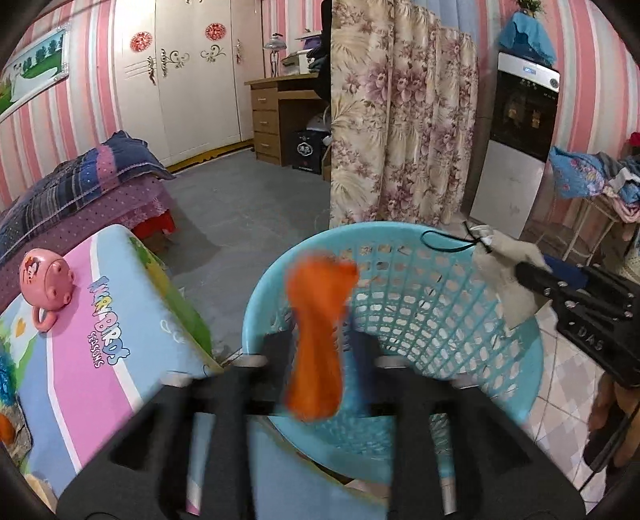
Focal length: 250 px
For my depth test, please say which of the point at x=265, y=85 and the point at x=507, y=118 is the farther object.
Answer: the point at x=265, y=85
Taking 0.42 m as the threshold, is the point at x=387, y=195 beyond it from the camera? Return a boolean.
Answer: true
Camera-to-point at x=294, y=199 range?
Answer: around 1.43 m
does the point at x=219, y=307 sit closer to the lens than the point at x=253, y=56 does
Return a boolean.
Answer: true
